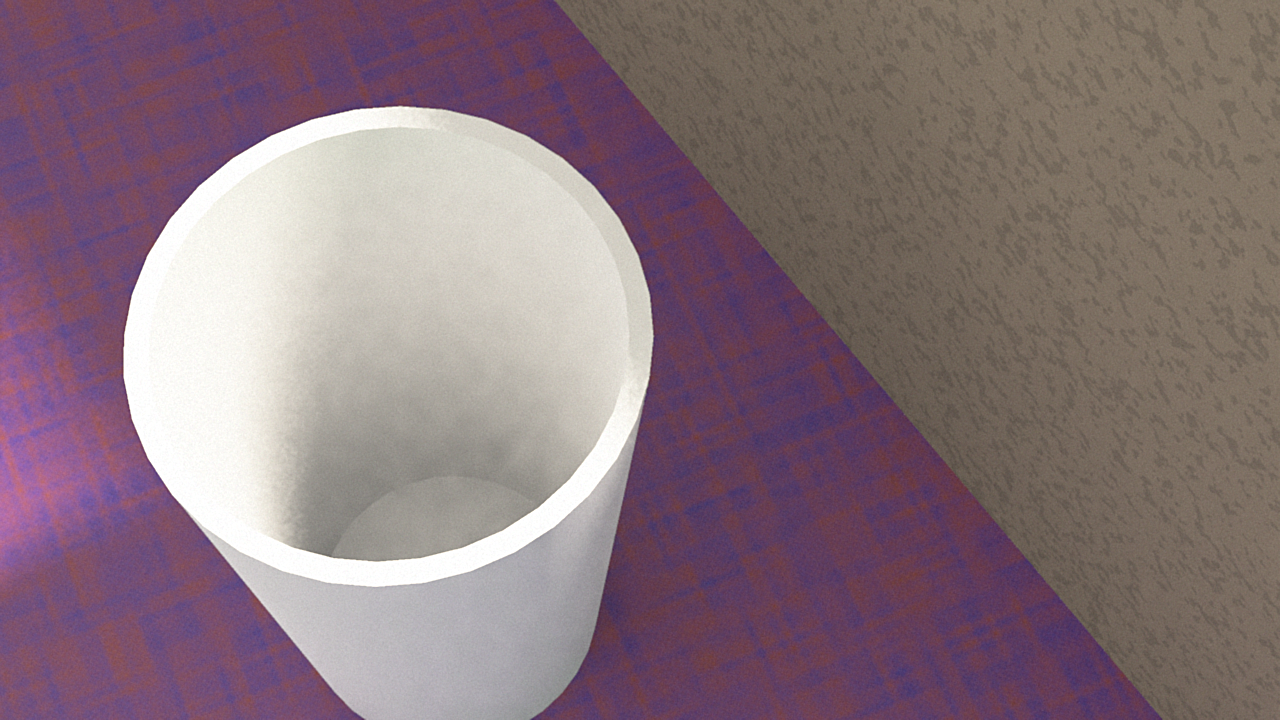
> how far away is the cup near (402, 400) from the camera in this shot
40.3 centimetres.
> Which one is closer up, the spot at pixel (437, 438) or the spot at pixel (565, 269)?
The spot at pixel (565, 269).
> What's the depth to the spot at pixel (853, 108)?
37.6 centimetres.
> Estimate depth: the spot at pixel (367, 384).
39.6 centimetres.
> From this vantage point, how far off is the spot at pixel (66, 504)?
42.9 centimetres.
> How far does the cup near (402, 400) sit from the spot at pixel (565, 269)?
5.8 centimetres.
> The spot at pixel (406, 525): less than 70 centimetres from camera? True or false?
True.
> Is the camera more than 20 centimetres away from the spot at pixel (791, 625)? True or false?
True.
